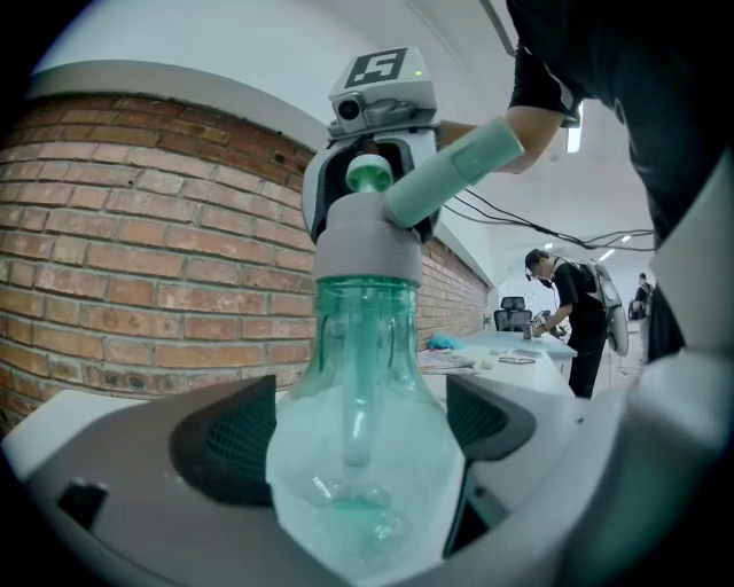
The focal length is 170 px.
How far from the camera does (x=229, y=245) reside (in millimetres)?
319

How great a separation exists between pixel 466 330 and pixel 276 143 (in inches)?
72.79

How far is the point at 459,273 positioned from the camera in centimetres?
141.6

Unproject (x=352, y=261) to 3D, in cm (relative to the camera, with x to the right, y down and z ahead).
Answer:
(-0.7, -1.7, 8.8)

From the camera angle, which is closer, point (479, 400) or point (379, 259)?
point (479, 400)

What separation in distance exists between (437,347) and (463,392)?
0.92 m

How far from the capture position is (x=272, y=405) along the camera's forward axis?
2.91 inches

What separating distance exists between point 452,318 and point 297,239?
47.35 inches

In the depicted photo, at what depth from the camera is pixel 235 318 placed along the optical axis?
323mm

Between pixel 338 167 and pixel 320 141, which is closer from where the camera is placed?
pixel 338 167

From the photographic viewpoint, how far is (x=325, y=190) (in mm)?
125

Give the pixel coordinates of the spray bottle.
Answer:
(368, 377)

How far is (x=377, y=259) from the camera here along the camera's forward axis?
87mm

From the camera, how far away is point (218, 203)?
0.970ft

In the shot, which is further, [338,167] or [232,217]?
[232,217]

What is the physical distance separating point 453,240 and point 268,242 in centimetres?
103.5

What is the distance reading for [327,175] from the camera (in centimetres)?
12.8

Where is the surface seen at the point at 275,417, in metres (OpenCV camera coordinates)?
(-0.048, 0.066, 0.075)
